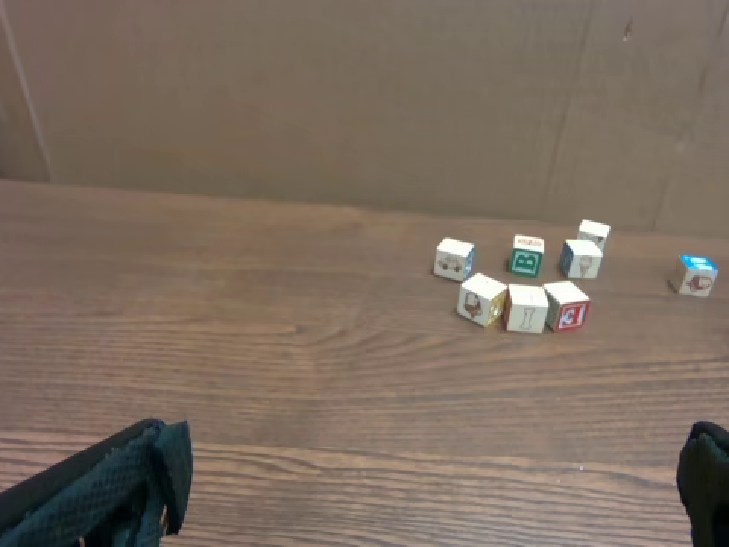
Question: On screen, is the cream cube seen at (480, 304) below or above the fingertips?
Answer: above

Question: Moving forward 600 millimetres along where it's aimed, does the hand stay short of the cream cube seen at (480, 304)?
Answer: no

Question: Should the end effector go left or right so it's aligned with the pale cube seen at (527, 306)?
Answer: right

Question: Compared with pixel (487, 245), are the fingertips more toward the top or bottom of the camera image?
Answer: bottom

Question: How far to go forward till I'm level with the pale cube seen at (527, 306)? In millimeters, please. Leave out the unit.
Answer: 275

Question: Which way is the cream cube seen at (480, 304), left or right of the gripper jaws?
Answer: right

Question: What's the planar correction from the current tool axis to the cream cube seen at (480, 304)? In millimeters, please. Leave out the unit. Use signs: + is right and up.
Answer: 52, -128

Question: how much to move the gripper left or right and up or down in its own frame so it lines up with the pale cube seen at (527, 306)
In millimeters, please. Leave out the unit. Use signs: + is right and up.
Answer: 89, -124

